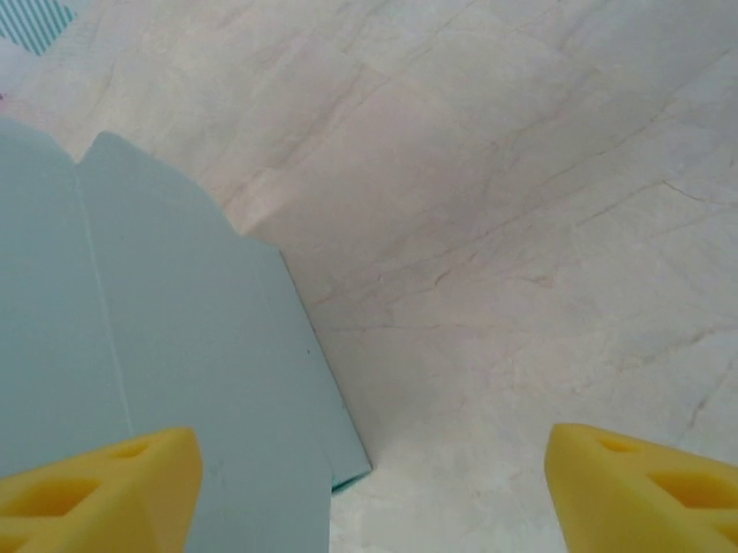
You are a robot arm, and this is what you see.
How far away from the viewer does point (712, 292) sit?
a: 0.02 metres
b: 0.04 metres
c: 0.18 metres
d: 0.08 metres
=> c
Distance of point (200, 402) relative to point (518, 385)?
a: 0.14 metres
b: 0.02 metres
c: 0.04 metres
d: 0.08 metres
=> a
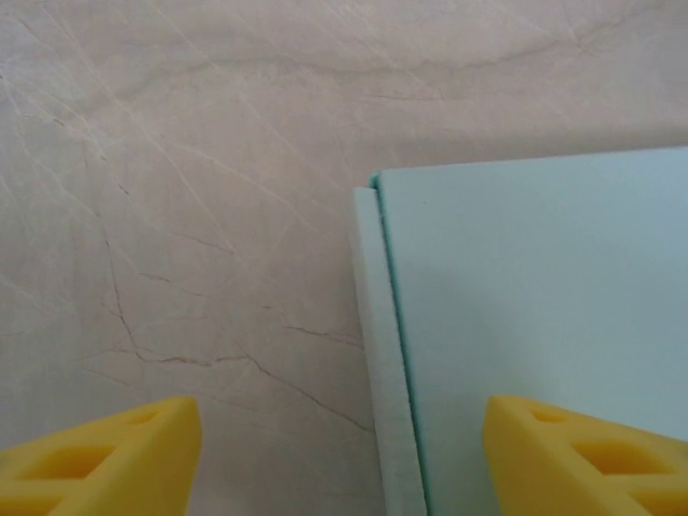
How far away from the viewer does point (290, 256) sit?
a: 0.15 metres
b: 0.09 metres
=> a
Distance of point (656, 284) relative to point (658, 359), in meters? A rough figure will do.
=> 0.02 metres
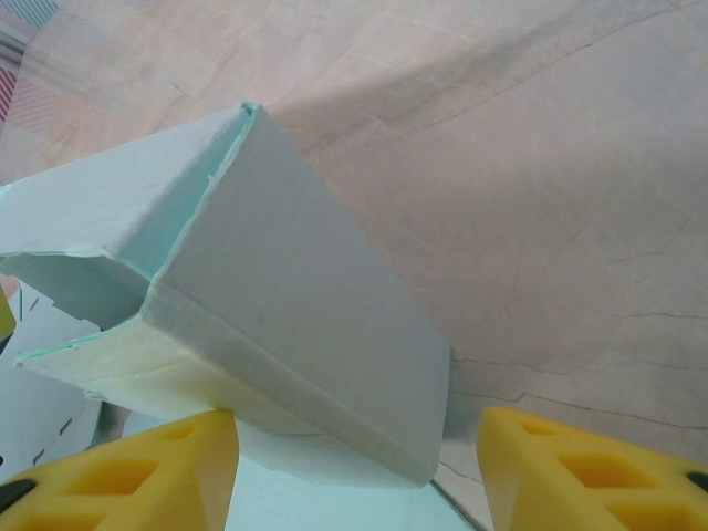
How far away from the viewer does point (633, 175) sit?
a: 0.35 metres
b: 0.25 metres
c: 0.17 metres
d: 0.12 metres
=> d
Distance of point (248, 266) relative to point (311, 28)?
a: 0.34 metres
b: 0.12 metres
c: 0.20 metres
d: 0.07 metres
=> c
